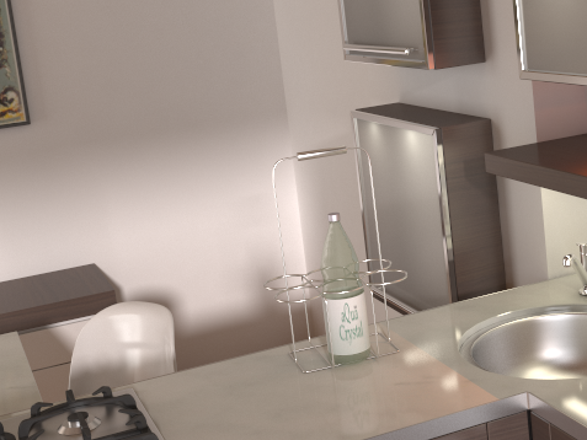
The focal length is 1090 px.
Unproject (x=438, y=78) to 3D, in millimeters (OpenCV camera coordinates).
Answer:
(415, -407, 3087)

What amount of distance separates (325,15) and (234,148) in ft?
2.95

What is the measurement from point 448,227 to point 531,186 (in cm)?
26

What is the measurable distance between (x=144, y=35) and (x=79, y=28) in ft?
0.88

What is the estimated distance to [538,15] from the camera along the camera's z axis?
222cm

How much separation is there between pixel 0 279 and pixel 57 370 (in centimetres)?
61

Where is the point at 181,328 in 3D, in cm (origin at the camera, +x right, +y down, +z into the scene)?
(-49, 48, 500)

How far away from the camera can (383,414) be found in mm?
2052

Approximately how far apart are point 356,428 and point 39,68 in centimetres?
302

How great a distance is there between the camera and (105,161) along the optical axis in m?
4.76

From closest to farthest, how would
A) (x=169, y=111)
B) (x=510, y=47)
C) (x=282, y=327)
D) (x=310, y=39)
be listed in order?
(x=510, y=47), (x=310, y=39), (x=169, y=111), (x=282, y=327)

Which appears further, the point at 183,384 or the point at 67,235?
the point at 67,235

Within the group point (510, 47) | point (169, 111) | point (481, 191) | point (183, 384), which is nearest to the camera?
point (183, 384)

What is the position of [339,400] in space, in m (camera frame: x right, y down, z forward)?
(0.09, 0.35, 2.15)

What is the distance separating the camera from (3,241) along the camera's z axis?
4687 mm

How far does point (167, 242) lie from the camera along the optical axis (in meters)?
4.91

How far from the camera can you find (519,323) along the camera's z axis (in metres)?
2.50

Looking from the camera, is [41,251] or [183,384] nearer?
[183,384]

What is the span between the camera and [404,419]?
202cm

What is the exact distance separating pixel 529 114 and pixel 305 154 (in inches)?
26.2

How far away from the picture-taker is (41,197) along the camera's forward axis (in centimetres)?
470

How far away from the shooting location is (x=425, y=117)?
9.85ft

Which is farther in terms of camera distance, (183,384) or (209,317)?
(209,317)
